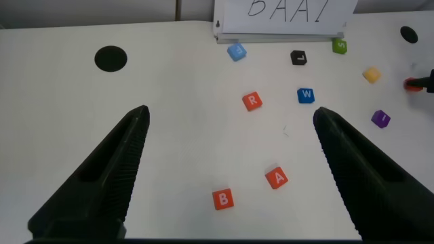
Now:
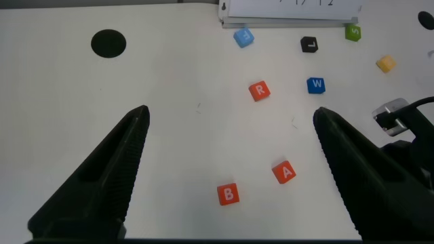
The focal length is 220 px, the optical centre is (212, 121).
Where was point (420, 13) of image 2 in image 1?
[402, 28]
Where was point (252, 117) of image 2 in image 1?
[246, 126]
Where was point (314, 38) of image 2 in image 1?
[303, 52]
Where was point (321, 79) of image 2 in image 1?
[311, 90]
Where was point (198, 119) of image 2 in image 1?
[194, 128]
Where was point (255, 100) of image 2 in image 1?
[249, 110]
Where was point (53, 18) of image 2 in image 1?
[60, 36]
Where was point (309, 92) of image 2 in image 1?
[299, 102]
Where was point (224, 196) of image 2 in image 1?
[219, 201]
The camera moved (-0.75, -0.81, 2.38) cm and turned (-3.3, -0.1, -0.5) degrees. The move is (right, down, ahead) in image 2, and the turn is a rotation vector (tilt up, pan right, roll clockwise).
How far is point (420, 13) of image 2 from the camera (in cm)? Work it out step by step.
Match in image 1: (402, 28)
Lens distortion: small
Corrected for the turn = (402, 28) rotated by (3.3, 0.1, 0.5) degrees = (409, 14)
Disparity in x = 409 - 420 = -11 px
Pixels from centre = 409 - 212 = 197 px
Depth = (focal length · move right - pixels from centre · move ahead) / disparity = (220 · (-0.75) - 197 · 2.38) / (-11) = (-165 - 468.86) / (-11) = -633.86 / (-11) = 57.6 cm
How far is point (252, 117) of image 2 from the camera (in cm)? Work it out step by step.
Match in image 1: (246, 126)
Lens distortion: small
Corrected for the turn = (246, 126) rotated by (3.3, 0.1, 0.5) degrees = (246, 114)
Disparity in x = 246 - 252 = -6 px, too small to triangulate
Estimated depth ≈ 40.7 cm
